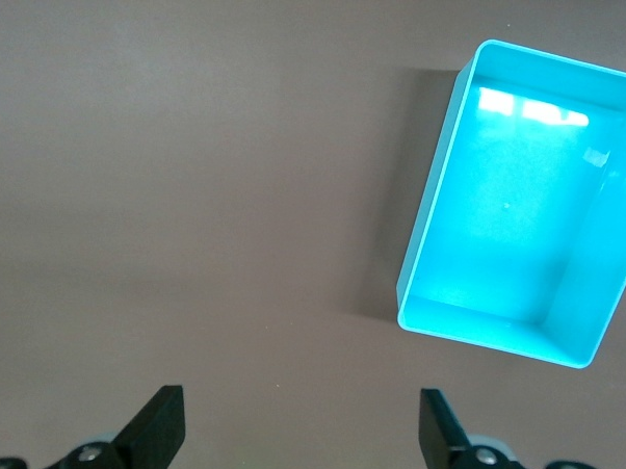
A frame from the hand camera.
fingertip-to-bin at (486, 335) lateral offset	Right by 8.1 inches
